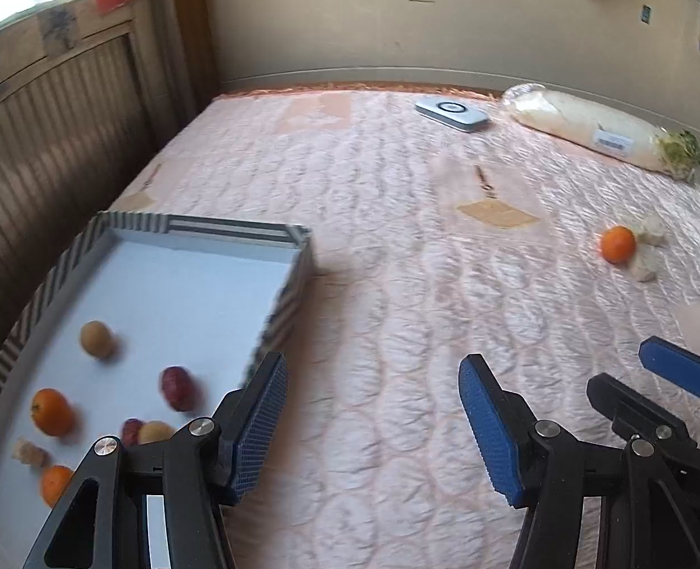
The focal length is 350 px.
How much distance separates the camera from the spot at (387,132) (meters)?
0.396 m.
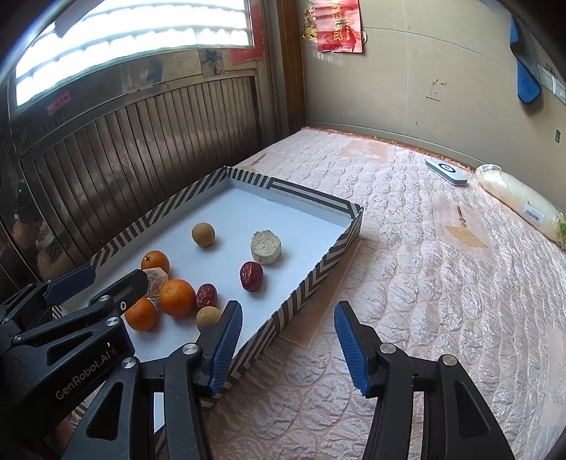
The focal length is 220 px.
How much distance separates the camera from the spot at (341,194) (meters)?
0.301 m.
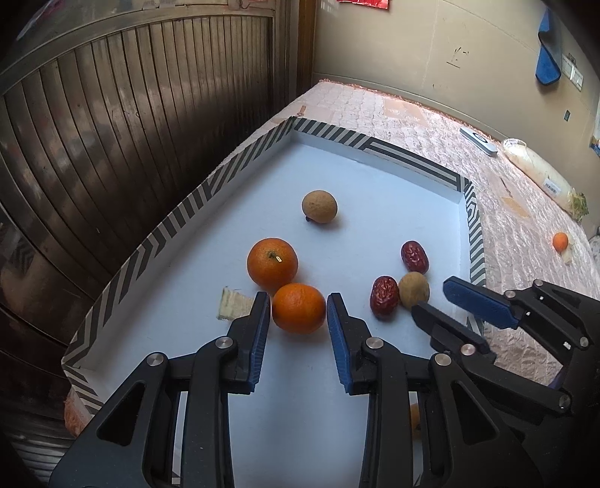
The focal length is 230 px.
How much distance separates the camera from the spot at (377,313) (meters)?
0.138 m.
